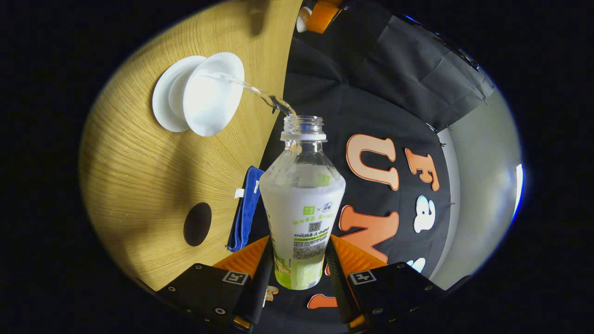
Distance of point x=288, y=149 from the lens, in inches?
Around 3.8 inches.

Is point x=372, y=114 in front of the bottle @ x=302, y=195, as seen from the camera? Return a boolean.
False

Of point x=376, y=153 and point x=363, y=227, which has the smaller depth?
Going with point x=363, y=227.

Which has more distance from the camera: point x=332, y=99 or point x=322, y=253?
That would be point x=332, y=99.

I want to know how far the bottle @ x=302, y=195 is from point x=372, y=114. Measure in inches.
Close to 36.1 inches.

